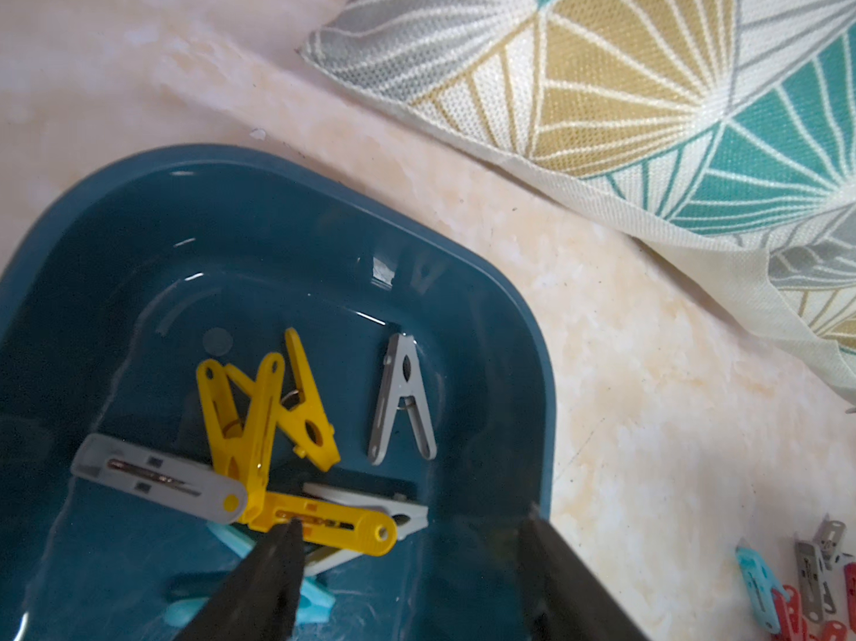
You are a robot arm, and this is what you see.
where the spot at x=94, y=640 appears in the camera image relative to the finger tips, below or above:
below
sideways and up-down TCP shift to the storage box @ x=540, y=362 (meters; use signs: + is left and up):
(-0.051, +0.007)
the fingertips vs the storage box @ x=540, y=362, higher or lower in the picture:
lower
